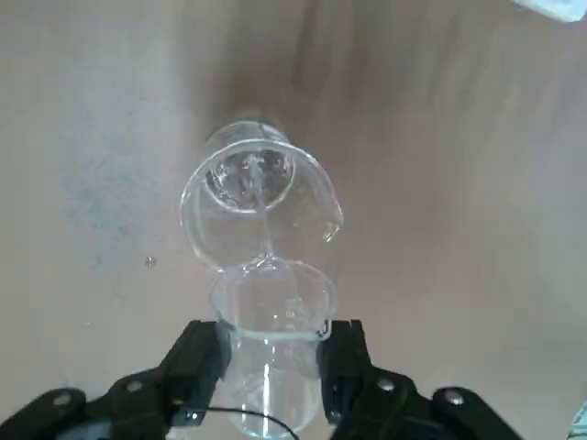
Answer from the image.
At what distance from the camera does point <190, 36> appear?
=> 0.22 meters
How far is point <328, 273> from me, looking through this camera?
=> 0.32 meters
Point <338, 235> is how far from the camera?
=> 0.30 meters
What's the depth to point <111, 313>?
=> 0.29 meters
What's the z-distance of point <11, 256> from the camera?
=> 0.26 meters
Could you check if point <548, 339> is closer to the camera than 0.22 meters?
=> No
